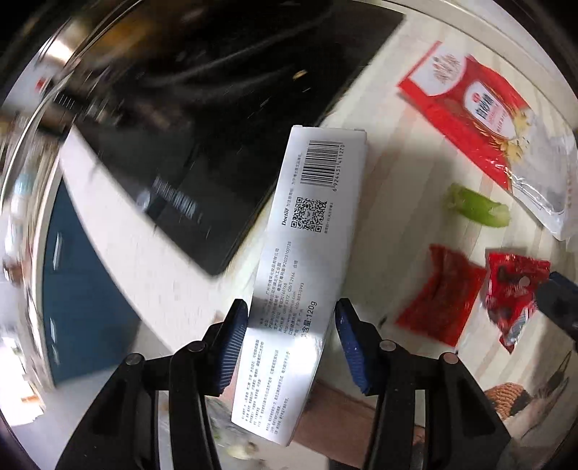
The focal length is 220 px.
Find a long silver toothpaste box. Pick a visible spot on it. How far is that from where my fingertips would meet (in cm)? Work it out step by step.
Where the fingertips would meet: pixel (290, 303), depth ~ 13.1 cm
Long silver toothpaste box: pixel (307, 253), depth ~ 10.8 cm
Forward = object depth - fingertip depth = 10.8 - 13.1 = -2.3 cm
Right of the fingertips ~ 0.8 cm
Down from the fingertips ~ -3.1 cm
Distance = sqrt(forward**2 + right**2 + down**2) = sqrt((-2.3)**2 + 0.8**2 + (-3.1)**2) = 3.9 cm
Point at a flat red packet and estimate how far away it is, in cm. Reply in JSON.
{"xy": [441, 297], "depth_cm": 12.1}
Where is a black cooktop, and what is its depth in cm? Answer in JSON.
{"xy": [202, 145], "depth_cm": 16.6}
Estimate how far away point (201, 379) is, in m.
0.063
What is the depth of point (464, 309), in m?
0.116
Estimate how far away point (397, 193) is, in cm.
13.5
